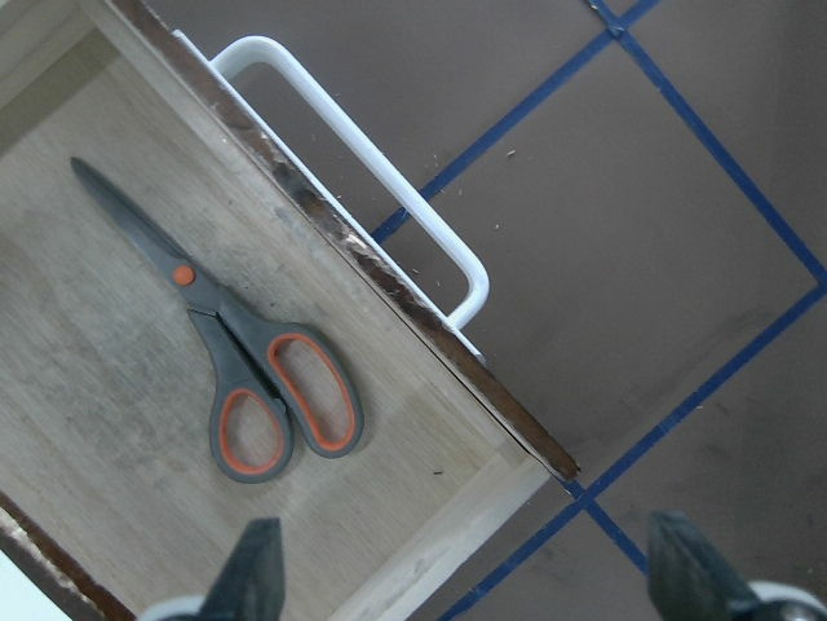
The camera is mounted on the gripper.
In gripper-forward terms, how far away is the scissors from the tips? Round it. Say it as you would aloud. Fourteen centimetres
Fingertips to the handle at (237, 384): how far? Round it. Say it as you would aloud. Seventeen centimetres
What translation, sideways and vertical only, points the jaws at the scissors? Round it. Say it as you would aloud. Left ten centimetres, up three centimetres
